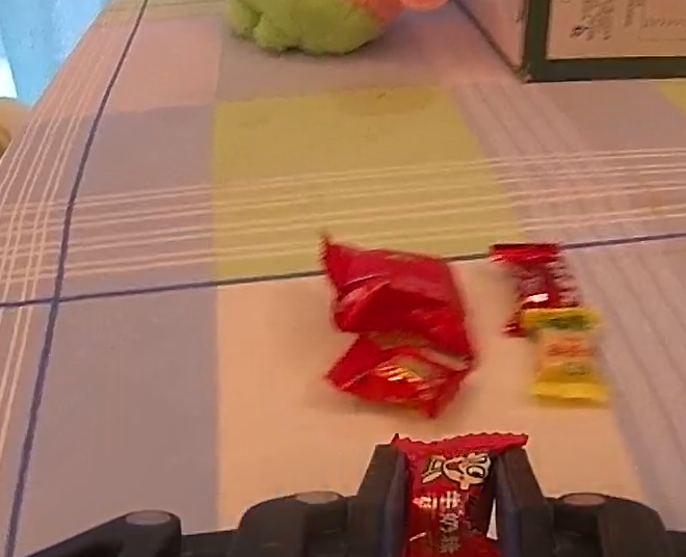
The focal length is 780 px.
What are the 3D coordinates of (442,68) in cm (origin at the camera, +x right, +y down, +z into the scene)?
(6.5, -14.4, 51.5)

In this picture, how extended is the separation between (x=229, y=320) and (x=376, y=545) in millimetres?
240

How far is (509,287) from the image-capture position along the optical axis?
340mm

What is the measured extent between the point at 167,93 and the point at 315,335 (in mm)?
252

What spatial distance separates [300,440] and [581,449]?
0.337 feet

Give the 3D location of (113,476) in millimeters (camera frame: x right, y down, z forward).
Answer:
(-85, 71, 271)

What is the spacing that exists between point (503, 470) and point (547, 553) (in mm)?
30

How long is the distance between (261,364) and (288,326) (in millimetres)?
24

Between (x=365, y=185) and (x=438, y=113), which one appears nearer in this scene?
(x=365, y=185)

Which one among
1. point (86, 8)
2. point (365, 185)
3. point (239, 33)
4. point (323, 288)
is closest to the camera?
point (323, 288)

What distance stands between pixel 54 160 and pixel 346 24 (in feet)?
0.704

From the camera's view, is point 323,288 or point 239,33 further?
point 239,33

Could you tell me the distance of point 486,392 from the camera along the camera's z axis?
29.5 centimetres

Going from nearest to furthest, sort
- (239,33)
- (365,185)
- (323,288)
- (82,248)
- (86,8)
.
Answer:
(323,288)
(82,248)
(365,185)
(239,33)
(86,8)

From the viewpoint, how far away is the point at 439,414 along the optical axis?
0.285 m

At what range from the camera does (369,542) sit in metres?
0.098

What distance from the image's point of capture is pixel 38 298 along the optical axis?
347 mm

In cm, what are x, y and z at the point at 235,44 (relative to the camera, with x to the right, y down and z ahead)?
(-8.3, -17.3, 55.9)

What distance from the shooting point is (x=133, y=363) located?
314 mm

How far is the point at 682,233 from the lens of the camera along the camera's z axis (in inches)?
14.48

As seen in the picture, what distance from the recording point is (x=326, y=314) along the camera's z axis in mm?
333

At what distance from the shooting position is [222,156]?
434 millimetres

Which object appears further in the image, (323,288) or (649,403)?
(323,288)
